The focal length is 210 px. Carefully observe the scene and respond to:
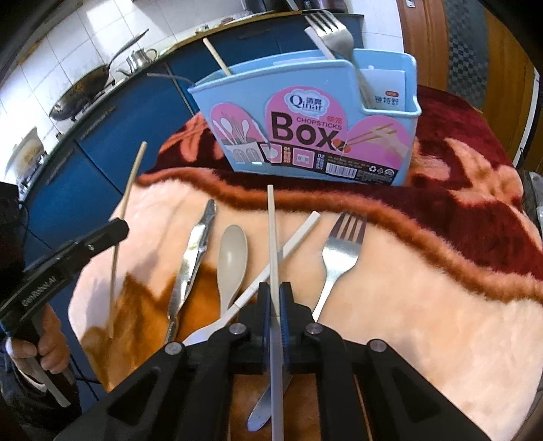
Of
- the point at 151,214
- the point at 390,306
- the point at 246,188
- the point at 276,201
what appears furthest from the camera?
the point at 151,214

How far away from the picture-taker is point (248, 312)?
91 millimetres

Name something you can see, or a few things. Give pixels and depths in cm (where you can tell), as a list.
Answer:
- wok [79, 98]
- wooden chopstick [217, 57]
- metal fork [339, 257]: 13.1 cm
- blanket [457, 305]
- knife blade [186, 274]: 15.9 cm
- beige spoon [232, 257]: 15.0 cm

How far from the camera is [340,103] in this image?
11.2cm

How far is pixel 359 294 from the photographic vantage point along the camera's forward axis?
118 mm

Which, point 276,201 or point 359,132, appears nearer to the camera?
point 359,132

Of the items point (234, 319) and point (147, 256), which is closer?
point (234, 319)

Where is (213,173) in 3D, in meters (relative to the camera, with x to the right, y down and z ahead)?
(-0.068, -0.072, 0.228)

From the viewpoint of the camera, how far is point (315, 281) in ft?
0.429

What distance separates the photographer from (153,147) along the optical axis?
1.944ft

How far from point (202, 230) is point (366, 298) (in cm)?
14.1

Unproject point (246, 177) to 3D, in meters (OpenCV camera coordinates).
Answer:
(-0.026, -0.060, 0.207)

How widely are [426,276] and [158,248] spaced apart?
0.765 feet

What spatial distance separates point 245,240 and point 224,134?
0.107 meters

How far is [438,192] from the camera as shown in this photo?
13.3cm

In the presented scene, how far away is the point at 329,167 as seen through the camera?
0.540 ft

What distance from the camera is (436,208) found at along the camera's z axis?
127mm

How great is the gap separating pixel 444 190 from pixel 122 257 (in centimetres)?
34.6
